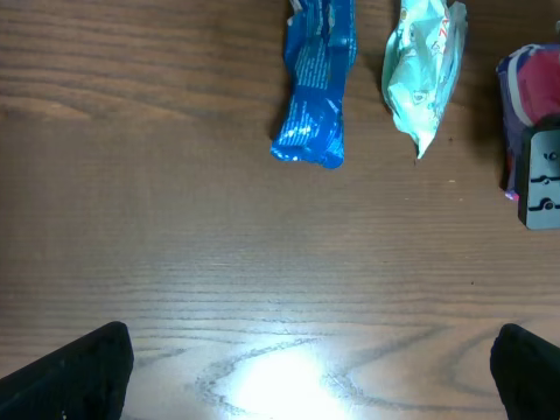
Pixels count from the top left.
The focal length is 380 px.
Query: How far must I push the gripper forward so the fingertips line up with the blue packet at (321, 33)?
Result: about 234mm
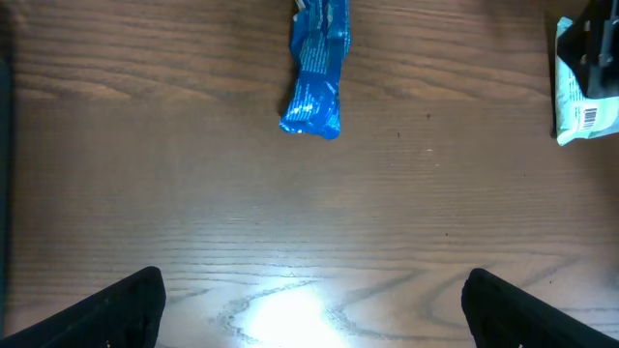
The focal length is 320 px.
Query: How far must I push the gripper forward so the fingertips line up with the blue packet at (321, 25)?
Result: about 240mm
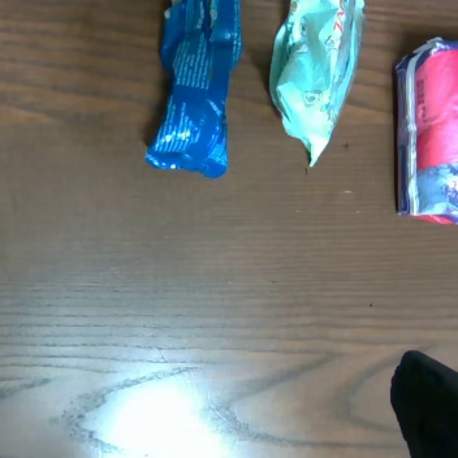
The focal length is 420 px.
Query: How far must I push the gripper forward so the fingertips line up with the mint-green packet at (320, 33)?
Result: about 235mm
